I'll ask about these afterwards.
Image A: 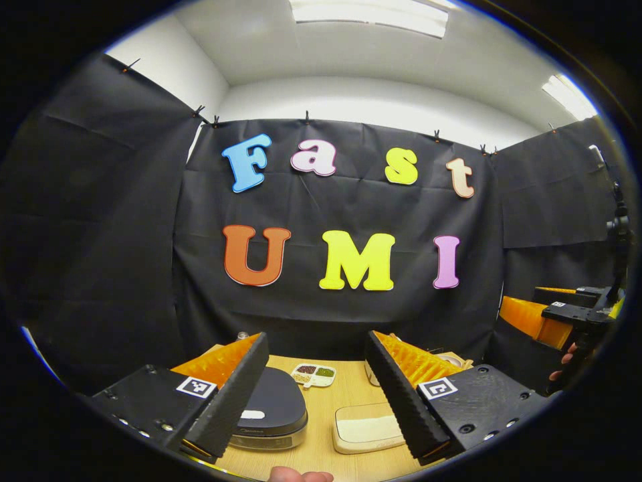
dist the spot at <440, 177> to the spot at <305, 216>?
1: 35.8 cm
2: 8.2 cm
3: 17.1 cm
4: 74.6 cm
4
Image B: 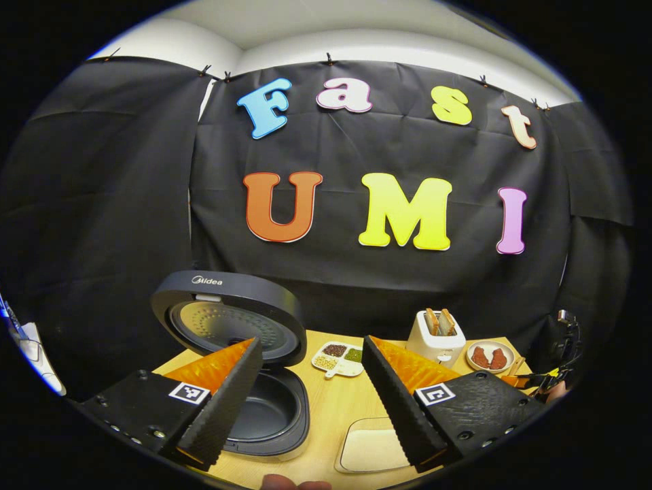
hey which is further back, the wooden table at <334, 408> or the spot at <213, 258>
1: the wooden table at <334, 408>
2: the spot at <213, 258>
2
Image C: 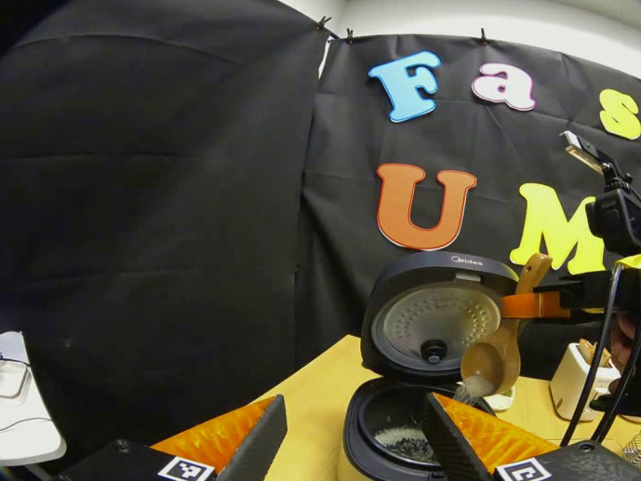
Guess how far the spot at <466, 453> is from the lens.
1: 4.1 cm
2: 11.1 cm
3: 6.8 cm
3
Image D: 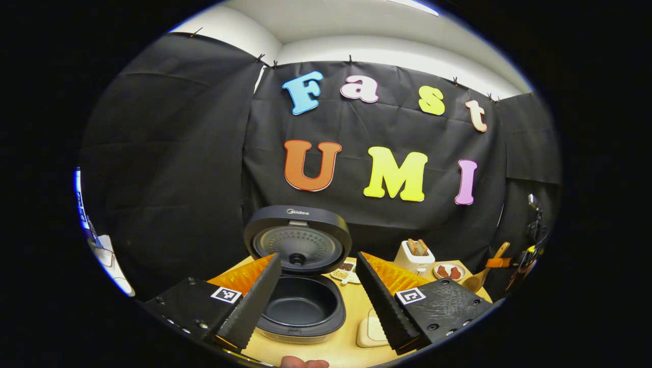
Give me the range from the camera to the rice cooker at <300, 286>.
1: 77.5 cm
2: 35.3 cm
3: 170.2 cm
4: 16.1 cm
2
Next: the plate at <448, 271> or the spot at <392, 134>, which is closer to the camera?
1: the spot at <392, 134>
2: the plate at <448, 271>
2
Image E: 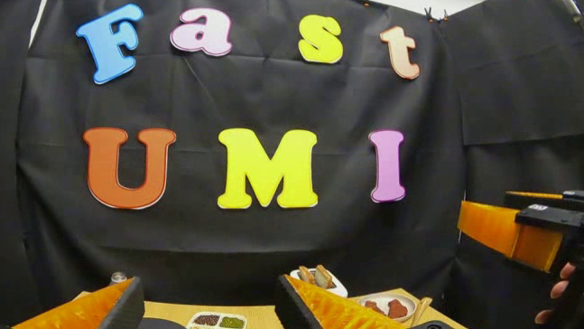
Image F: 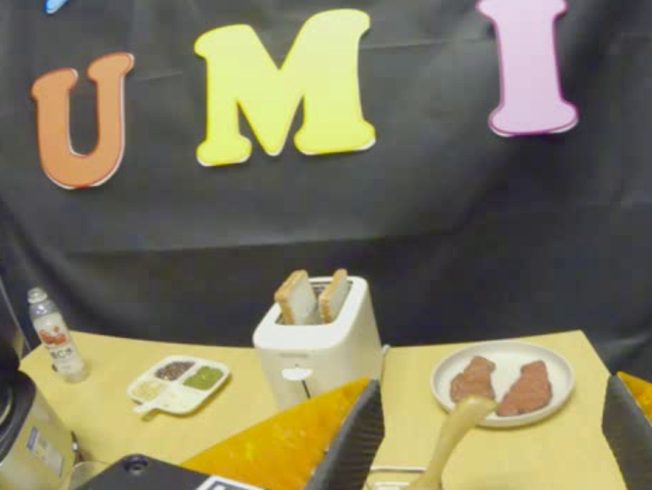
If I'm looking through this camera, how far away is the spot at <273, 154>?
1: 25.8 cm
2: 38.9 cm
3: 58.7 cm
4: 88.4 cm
4
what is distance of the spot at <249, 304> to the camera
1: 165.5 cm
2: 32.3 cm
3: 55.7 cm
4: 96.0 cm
4
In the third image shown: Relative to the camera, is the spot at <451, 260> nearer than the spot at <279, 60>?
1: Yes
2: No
1
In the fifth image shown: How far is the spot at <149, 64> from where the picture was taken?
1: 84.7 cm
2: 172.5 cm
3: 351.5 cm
1
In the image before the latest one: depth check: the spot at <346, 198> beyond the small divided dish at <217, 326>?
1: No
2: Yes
2
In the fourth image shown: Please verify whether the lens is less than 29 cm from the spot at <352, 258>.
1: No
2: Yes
1
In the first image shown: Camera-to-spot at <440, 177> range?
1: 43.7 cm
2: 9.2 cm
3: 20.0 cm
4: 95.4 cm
4
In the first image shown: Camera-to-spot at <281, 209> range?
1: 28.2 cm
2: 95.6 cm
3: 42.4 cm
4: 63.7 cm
2
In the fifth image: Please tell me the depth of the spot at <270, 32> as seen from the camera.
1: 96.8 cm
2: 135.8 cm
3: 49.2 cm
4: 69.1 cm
1
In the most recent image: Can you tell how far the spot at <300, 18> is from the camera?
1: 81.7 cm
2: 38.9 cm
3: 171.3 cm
1
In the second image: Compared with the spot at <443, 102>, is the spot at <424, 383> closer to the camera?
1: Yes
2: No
1
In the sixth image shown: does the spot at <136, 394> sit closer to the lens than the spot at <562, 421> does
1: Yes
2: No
2
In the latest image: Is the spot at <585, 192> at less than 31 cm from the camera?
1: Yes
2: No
2
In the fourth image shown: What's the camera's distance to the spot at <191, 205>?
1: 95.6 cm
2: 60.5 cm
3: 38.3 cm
2
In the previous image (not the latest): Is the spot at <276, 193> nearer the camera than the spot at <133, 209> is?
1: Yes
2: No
2
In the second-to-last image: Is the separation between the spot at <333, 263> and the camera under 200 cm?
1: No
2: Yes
2
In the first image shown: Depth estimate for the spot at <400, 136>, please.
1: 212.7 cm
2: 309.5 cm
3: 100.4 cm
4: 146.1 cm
3
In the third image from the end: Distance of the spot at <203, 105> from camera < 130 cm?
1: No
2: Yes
2
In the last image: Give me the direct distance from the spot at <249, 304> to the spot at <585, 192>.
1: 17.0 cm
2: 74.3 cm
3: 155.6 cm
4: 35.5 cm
2
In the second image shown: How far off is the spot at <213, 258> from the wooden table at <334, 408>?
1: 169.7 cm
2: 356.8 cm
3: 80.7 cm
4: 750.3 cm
3
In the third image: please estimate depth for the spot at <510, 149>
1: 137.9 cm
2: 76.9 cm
2
